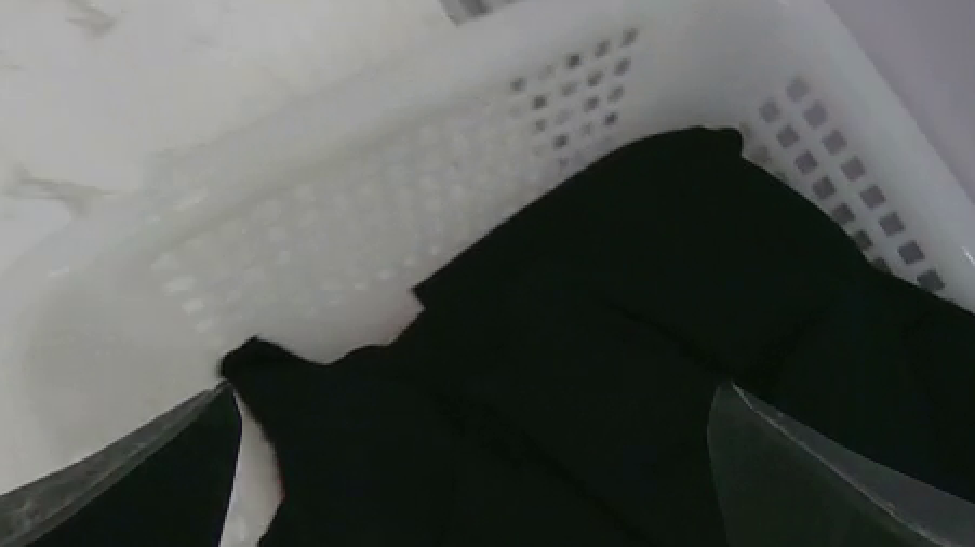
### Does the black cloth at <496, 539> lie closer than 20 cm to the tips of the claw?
Yes.

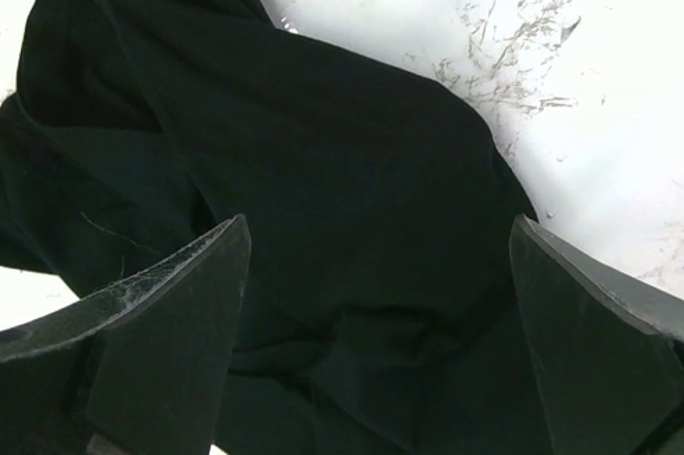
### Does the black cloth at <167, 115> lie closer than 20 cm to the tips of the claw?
Yes.

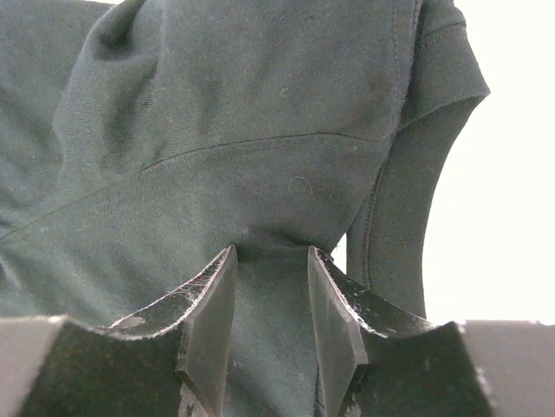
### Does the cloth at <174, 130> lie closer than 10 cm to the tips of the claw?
Yes.

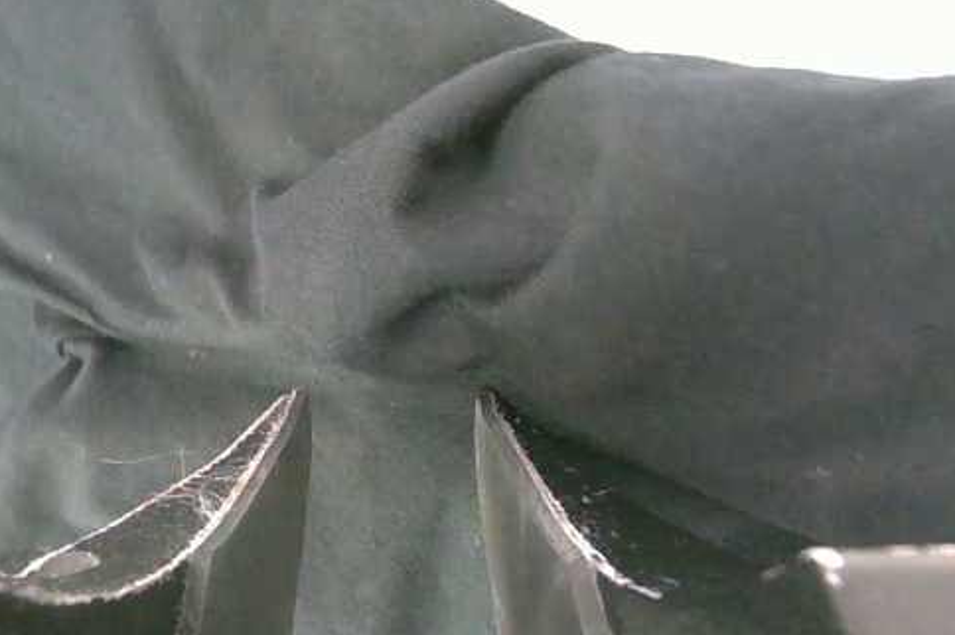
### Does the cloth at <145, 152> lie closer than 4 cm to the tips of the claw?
No.

